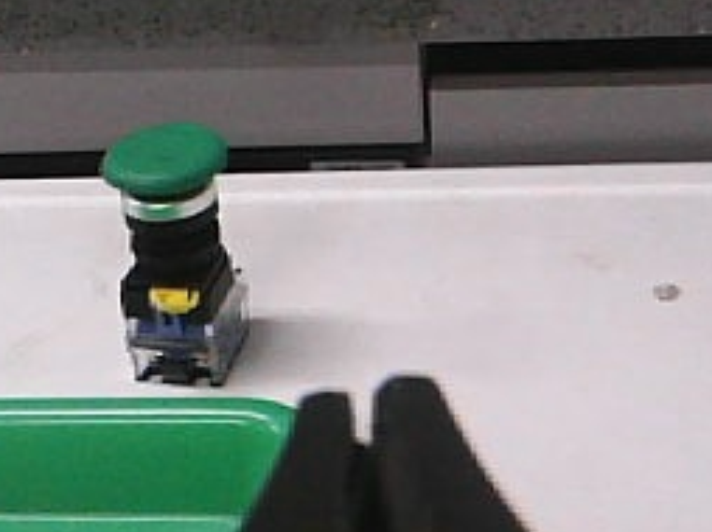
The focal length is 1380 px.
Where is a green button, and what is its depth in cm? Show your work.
Pixel: (169, 161)
Endpoints: (102, 162), (225, 162)
Apparent size = 225 - 102 = 123 px
Physical size ≈ 3.8 cm
Depth = focal length · physical size / apparent size = 1380 · 3.8 / 123 = 42.6 cm
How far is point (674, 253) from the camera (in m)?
0.492
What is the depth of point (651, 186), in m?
0.536
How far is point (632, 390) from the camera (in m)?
0.423
